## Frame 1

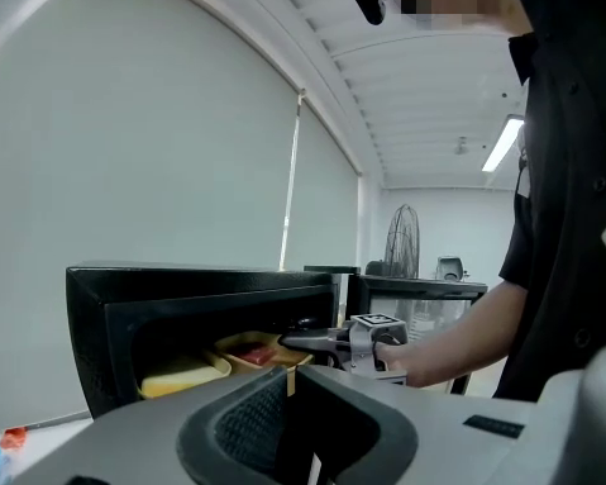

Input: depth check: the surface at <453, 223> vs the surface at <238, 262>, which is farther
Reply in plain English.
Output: The surface at <453, 223>, I'd say.
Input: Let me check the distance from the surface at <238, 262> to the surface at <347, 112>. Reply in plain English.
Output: It's about 1.91 metres.
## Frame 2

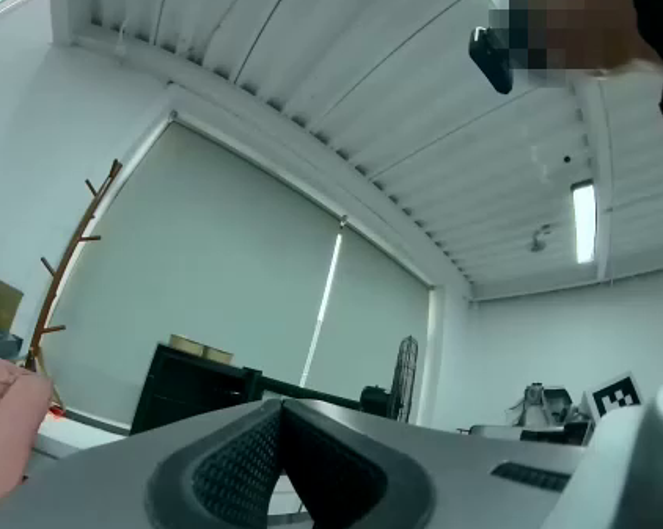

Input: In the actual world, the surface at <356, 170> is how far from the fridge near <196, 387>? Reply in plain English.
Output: approx 2.14 metres
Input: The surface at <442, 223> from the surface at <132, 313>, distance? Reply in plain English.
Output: Roughly 2.93 metres.
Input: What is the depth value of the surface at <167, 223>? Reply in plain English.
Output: It's about 1.25 metres away.
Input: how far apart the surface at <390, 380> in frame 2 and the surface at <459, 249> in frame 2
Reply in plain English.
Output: Around 1.81 metres, point to point.
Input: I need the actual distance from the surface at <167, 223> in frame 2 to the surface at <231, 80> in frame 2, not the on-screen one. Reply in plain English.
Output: Around 1.24 metres, point to point.
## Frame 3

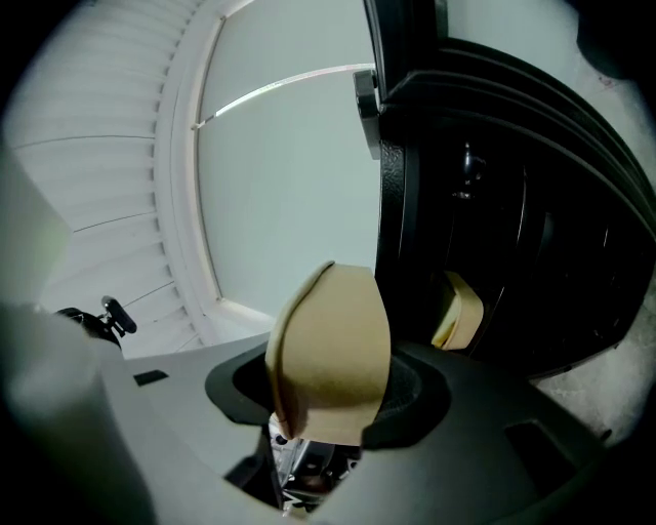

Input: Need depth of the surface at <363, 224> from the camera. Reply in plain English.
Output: Depth: 0.81 metres.
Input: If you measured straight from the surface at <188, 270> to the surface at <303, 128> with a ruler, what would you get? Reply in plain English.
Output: Approximately 1.54 metres.
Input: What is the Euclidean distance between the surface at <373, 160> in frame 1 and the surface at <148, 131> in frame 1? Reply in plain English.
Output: 2.95 metres or so.
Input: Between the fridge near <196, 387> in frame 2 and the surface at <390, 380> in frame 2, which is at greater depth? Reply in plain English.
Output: I'd go with the surface at <390, 380> in frame 2.
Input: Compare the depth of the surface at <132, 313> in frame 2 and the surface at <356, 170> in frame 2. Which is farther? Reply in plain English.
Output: The surface at <356, 170> in frame 2, by depth.
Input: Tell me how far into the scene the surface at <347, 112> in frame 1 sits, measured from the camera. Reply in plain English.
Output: Estimated at 1.86 metres.
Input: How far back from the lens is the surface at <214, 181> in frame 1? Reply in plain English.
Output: About 0.88 metres.
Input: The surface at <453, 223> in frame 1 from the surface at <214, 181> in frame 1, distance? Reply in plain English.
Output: Just about 3.72 metres.
